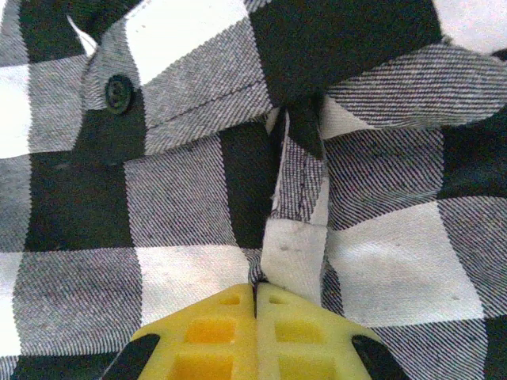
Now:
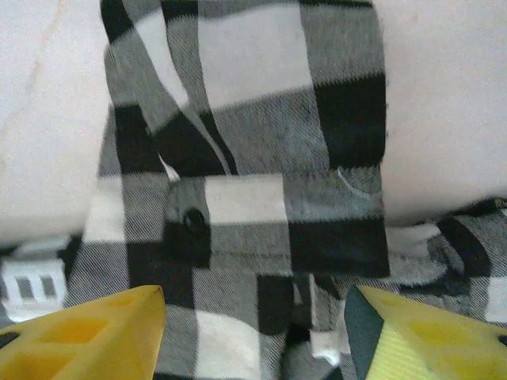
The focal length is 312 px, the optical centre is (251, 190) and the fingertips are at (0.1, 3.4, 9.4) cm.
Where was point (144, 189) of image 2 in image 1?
[59, 79]
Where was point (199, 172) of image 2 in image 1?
[117, 14]
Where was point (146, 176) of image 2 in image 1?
[61, 61]
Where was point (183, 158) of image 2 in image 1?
[96, 5]
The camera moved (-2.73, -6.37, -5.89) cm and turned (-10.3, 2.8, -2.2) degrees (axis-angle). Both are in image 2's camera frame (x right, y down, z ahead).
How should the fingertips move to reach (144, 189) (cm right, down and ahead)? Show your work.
Match in image 1: (59, 79)
Lens distortion: small
Corrected for the turn = (59, 79) rotated by (10.3, -2.8, 2.2) degrees = (25, -3)
Parallax in y = -3 - 189 = -192 px
Pixels from centre = -3 - 190 = -193 px
Depth = (focal length * move down - pixels from centre * move ahead) / parallax = (312 * (-6.37) - (-193) * (-5.89)) / (-192) = (-1987.44 - 1136.77) / (-192) = -3124.21 / (-192) = 16.3 cm
Right of the camera = (x - centre x) * depth / focal length = (144 - 251) * 16.3 / 312 = -5.6 cm
Down from the camera = (y - centre y) * depth / focal length = (189 - 190) * 16.3 / 312 = -0.1 cm
Offset = (right, down, depth) - fingertips = (-5.6, -0.1, 16.3) - (0.1, 3.4, 9.4) = (-5.7, -3.5, 6.9) cm
Is that point where the fingertips would close? no
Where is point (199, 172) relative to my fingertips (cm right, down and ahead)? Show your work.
Match in image 1: (117, 14)
Lens distortion: small
Corrected for the turn = (117, 14) rotated by (10.3, -2.8, 2.2) degrees = (88, -82)
Parallax in y = -82 - 172 = -254 px
Pixels from centre = -82 - 190 = -272 px
Depth = (focal length * move down - pixels from centre * move ahead) / parallax = (312 * (-6.37) - (-272) * (-5.89)) / (-254) = (-1987.44 - 1602.08) / (-254) = -3589.52 / (-254) = 14.1 cm
Right of the camera = (x - centre x) * depth / focal length = (199 - 251) * 14.1 / 312 = -2.3 cm
Down from the camera = (y - centre y) * depth / focal length = (172 - 190) * 14.1 / 312 = -0.8 cm
Offset = (right, down, depth) - fingertips = (-2.3, -0.8, 14.1) - (0.1, 3.4, 9.4) = (-2.4, -4.2, 4.7) cm
Is that point where the fingertips would close? no
